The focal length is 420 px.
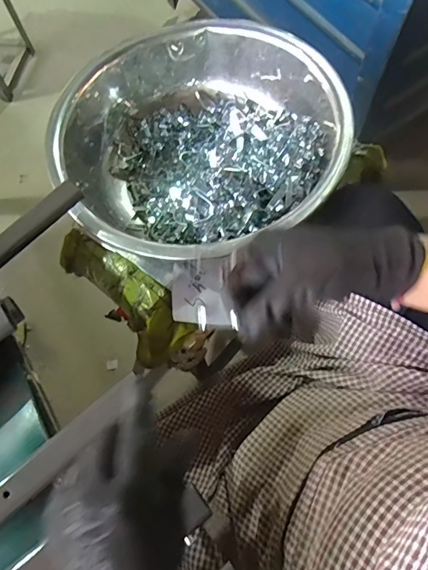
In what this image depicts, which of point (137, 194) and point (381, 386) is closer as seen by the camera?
point (381, 386)

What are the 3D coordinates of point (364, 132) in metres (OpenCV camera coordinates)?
(0.488, -0.493, 1.352)

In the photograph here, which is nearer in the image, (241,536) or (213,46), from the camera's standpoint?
(241,536)

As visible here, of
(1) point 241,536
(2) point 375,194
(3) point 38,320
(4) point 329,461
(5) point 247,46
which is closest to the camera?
(4) point 329,461

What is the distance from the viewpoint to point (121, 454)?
0.825 ft

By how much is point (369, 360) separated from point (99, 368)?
95.9 cm

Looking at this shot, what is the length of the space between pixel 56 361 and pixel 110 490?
1050 mm

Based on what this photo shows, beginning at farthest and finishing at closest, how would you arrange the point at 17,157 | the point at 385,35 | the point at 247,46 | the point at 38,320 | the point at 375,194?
the point at 17,157
the point at 38,320
the point at 385,35
the point at 247,46
the point at 375,194

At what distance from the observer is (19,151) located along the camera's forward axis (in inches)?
57.60

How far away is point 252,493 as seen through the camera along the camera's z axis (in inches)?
17.91

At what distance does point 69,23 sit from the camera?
1.628m

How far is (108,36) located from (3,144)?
602 mm

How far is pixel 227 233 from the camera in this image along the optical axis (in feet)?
1.587

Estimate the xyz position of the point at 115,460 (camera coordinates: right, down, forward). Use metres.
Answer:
(-0.059, 0.105, 0.250)

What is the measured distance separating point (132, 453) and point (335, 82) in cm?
52.3

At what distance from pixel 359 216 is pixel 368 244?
0.218 meters

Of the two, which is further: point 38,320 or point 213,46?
point 38,320

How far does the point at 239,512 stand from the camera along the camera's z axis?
452mm

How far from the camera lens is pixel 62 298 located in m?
1.266

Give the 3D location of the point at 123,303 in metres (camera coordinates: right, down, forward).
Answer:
(-0.126, 0.026, 0.583)

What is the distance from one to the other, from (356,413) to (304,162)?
1.006 ft

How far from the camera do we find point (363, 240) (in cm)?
32.2

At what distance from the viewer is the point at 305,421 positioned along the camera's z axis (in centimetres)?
47.8
